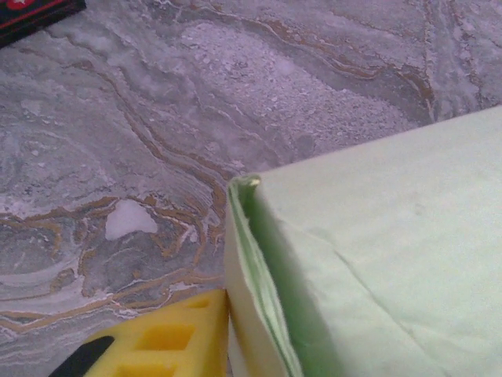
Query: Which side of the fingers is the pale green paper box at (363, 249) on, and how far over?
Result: right by 24 millimeters
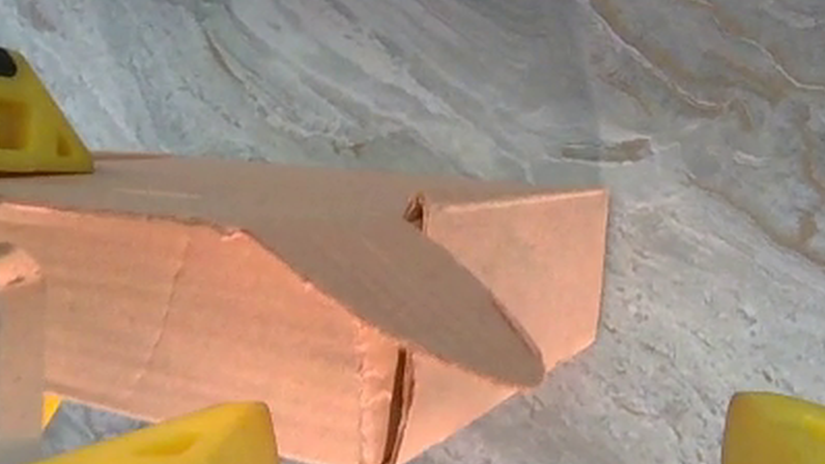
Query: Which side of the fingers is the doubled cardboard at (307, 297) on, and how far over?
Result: left by 27 millimeters
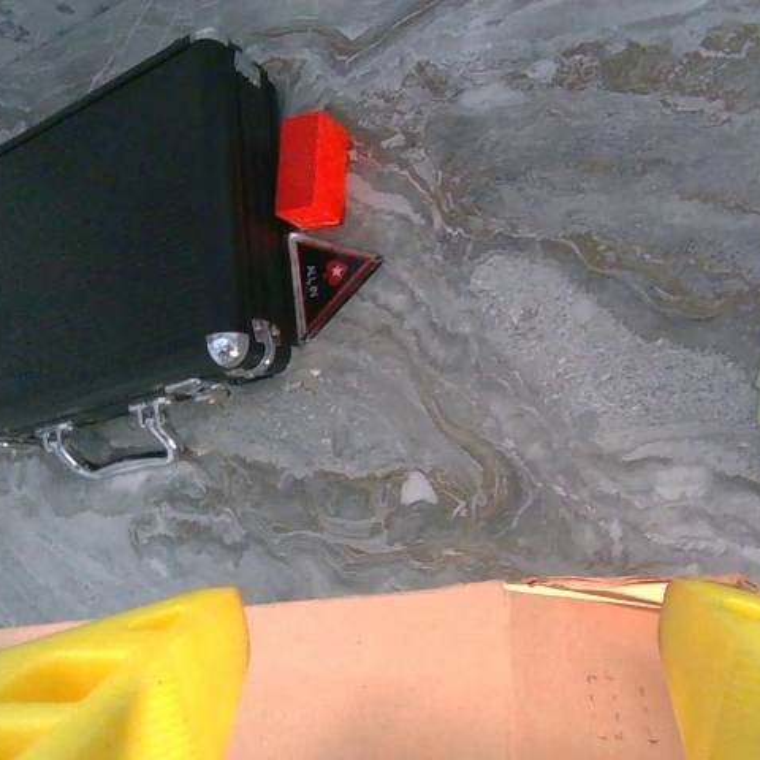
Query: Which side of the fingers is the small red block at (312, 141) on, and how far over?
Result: left by 77 millimeters
